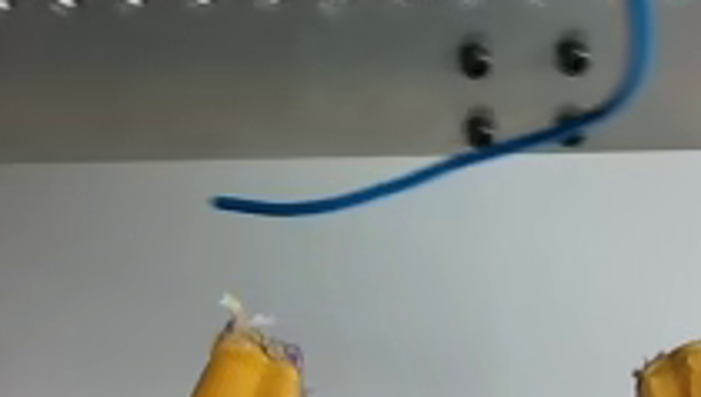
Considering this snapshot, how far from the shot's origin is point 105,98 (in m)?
0.316

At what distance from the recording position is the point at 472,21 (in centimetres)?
27.7

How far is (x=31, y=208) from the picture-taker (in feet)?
2.173

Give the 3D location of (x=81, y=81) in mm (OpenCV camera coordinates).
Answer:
(-79, -35, 312)

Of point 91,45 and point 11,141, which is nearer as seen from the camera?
point 91,45

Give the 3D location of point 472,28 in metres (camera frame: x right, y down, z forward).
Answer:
(0.034, -0.047, 0.279)

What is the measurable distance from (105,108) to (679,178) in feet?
1.381

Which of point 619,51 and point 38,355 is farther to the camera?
point 38,355

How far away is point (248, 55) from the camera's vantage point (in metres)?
0.297

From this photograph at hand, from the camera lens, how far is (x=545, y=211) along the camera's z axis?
0.626m

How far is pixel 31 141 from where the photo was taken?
0.335 m

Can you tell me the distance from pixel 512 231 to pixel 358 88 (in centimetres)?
34.2

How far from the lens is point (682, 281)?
60.0 cm

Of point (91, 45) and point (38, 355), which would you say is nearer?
point (91, 45)

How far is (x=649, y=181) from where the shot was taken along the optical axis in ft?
2.066

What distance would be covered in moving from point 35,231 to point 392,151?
40.7cm

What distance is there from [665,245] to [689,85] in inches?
13.25
